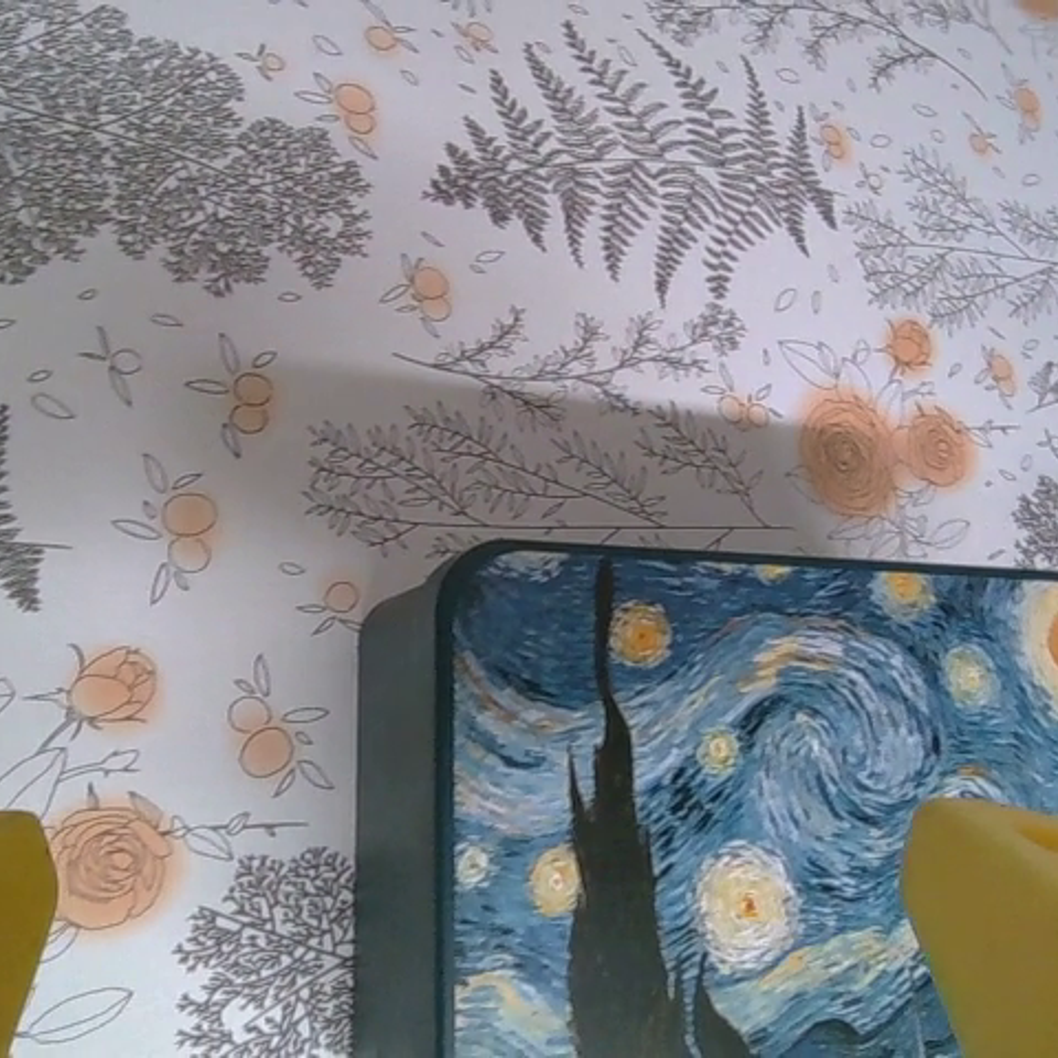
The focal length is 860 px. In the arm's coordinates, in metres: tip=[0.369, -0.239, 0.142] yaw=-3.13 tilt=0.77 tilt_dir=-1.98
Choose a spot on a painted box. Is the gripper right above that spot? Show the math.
Painted box: at (646, 765)
Spot straight below the gripper: (286, 786)
Offset right in the image: about 0.053 m
Offset up in the image: about 0.005 m
Image right, in the arm's axes = (cos(yaw), sin(yaw)) = (cos(-3.13), sin(-3.13)) = (-1.000, -0.012)
Image up, in the arm's axes = (-sin(yaw), cos(yaw)) = (0.012, -1.000)
Move = offset right * image right + offset up * image up = 0.053 * (-1.000, -0.012) + 0.005 * (0.012, -1.000) = (-0.053, -0.006) m
New position = tip + move = (0.369, -0.239) + (-0.053, -0.006) = (0.316, -0.245) m
Length of the move = sqrt((-0.053)^2 + (-0.006)^2) = 0.053 m
Lined up (within 0.02 m)? 0.053 >= 0.02, so no
